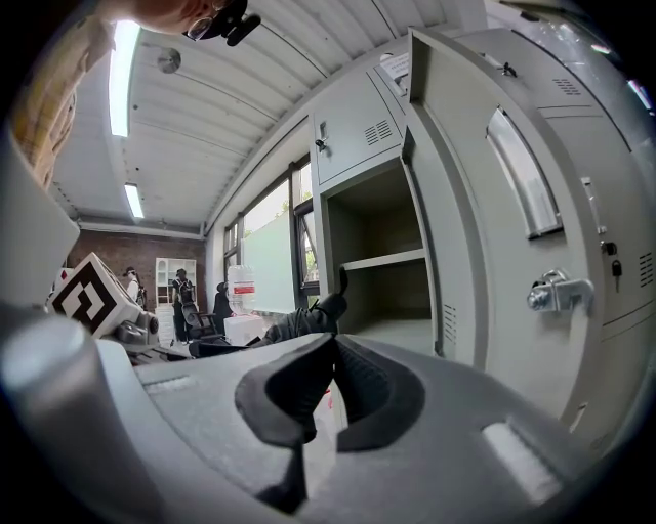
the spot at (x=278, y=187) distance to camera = 2076 mm.
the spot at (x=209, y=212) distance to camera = 3040 mm.
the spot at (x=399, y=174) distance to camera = 358 mm.
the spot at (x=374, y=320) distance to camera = 547 mm.
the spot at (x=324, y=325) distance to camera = 188 mm.
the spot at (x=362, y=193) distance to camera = 460 mm.
